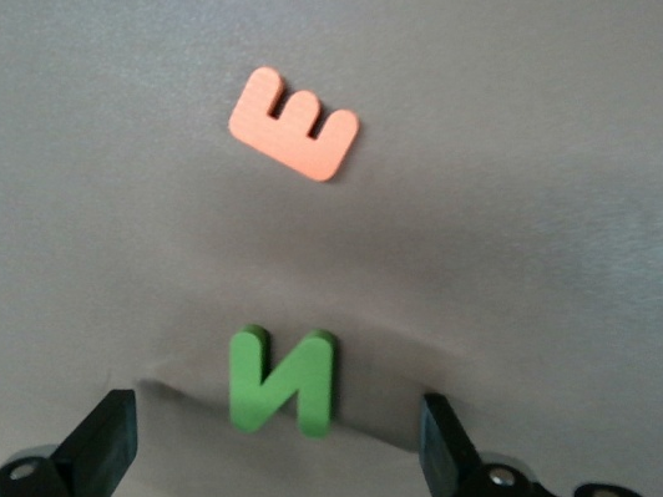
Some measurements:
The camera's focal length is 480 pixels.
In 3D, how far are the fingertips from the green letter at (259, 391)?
Roughly 2.7 cm.
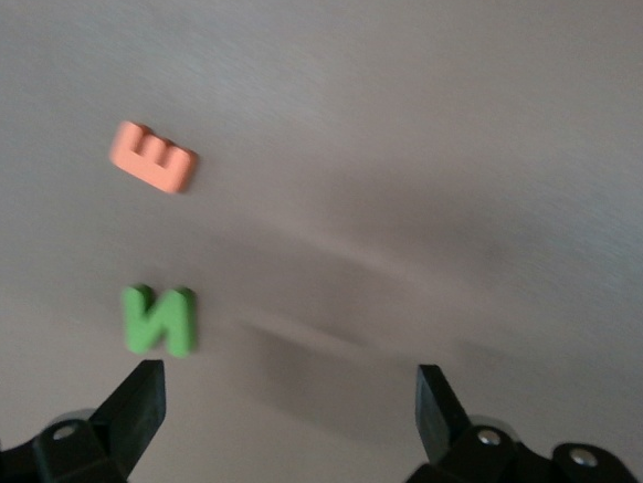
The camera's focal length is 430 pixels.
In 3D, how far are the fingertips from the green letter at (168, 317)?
Roughly 6.7 cm.
